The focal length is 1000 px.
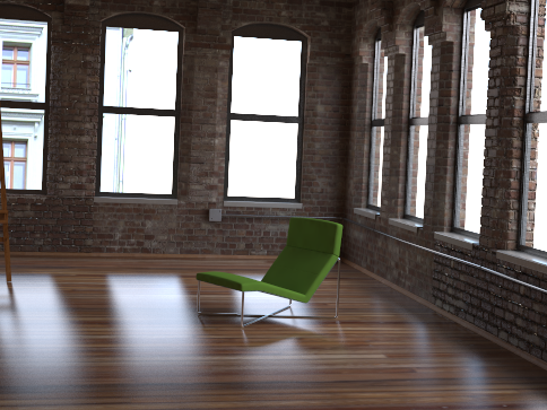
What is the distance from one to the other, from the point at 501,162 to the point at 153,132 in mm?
5556

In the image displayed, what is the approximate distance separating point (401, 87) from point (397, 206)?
1234mm

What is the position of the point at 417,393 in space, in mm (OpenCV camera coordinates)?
(840, 1102, 5806)

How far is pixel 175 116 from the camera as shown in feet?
39.6

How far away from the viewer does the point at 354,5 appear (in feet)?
39.3

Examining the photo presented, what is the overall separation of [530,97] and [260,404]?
3.32 m

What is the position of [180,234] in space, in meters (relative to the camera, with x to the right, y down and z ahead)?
(-1.09, 0.35, 12.02)

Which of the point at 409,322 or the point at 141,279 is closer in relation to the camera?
the point at 409,322

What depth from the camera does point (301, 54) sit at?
12.3 metres

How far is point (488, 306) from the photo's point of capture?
7.59 m

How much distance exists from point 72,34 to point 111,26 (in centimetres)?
50

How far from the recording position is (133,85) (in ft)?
39.3

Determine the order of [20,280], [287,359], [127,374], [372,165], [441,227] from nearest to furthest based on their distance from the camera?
[127,374]
[287,359]
[441,227]
[20,280]
[372,165]

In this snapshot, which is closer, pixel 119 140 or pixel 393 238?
pixel 393 238

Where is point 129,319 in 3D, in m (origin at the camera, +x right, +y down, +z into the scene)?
(-1.10, 0.88, 7.93)

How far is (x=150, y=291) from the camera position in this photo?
9.33 metres

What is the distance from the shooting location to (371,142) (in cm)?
1174

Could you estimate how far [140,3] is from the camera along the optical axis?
1172cm

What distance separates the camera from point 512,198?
24.4 ft

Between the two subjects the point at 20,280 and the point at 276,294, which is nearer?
the point at 276,294

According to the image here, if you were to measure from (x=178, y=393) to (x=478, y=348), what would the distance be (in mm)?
2499

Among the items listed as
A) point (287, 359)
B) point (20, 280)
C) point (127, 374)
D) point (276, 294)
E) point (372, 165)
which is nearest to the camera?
point (127, 374)

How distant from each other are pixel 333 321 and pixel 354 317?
0.26 m
